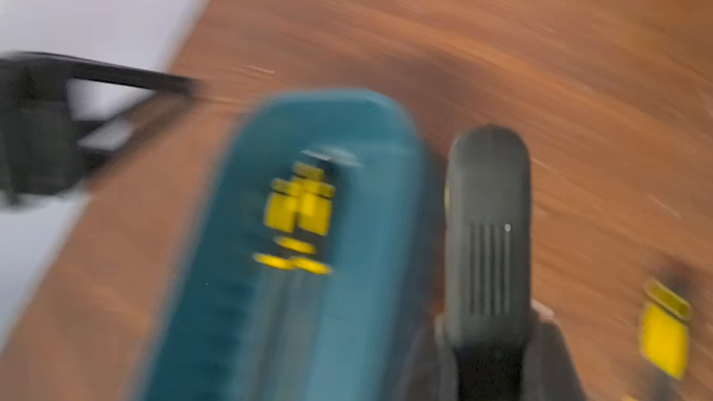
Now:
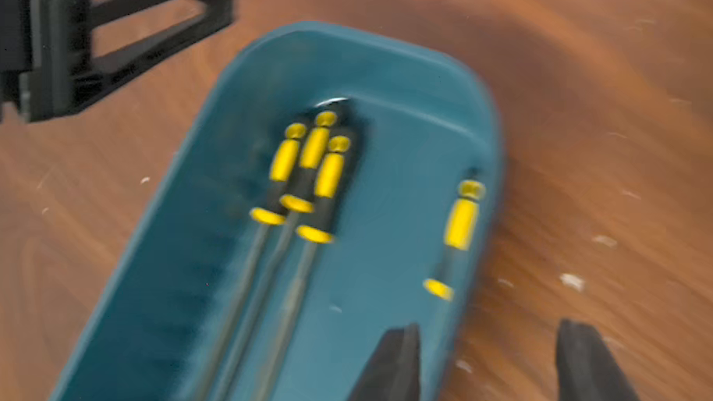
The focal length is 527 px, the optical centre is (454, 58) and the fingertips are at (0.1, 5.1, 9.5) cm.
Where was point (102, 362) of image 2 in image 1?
[155, 397]
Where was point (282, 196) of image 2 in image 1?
[279, 241]
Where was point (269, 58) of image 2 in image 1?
[255, 133]
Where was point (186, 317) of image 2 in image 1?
[215, 356]
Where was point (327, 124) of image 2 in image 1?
[304, 174]
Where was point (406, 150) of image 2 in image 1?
[376, 181]
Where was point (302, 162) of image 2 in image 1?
[300, 211]
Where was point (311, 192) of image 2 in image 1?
[307, 234]
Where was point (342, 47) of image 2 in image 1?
[305, 110]
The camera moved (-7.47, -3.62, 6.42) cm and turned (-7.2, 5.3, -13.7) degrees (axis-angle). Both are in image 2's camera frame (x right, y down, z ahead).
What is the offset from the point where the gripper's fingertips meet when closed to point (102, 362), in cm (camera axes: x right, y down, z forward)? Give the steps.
Same point in image 1: (155, 397)
Lens distortion: small
Corrected for the turn = (155, 397) rotated by (7.2, -5.3, 13.7) degrees = (43, 245)
Parallax in y = 245 - 362 = -117 px
Pixels from centre = 245 - 58 = 187 px
Depth = (focal length * move down - pixels from centre * move ahead) / parallax = (527 * (-3.62) - 187 * 6.42) / (-117) = (-1907.74 - 1200.54) / (-117) = -3108.28 / (-117) = 26.6 cm
Right of the camera ~ -17.9 cm
Down from the camera ~ 14.4 cm
Offset = (right, down, depth) - fingertips = (-17.9, 14.4, 26.6) - (0.1, 5.1, 9.5) = (-18.0, 9.3, 17.1) cm
Between the fingers? no
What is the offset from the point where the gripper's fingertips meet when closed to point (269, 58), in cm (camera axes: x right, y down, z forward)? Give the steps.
Same point in image 1: (255, 133)
Lens distortion: small
Corrected for the turn = (255, 133) rotated by (7.2, -5.3, 13.7) degrees = (194, 12)
Parallax in x = 194 - 269 = -75 px
Pixels from centre = 194 - 454 = -260 px
Depth = (focal length * move right - pixels from centre * move ahead) / parallax = (527 * (-7.47) - (-260) * 6.42) / (-75) = (-3936.69 - (-1669.2)) / (-75) = -2267.49 / (-75) = 30.2 cm
Right of the camera = (x - centre x) * depth / focal length = (269 - 454) * 30.2 / 527 = -10.6 cm
Down from the camera = (y - centre y) * depth / focal length = (58 - 58) * 30.2 / 527 = 0.0 cm
Offset = (right, down, depth) - fingertips = (-10.6, 0.0, 30.2) - (0.1, 5.1, 9.5) = (-10.7, -5.1, 20.7) cm
Between the fingers? no
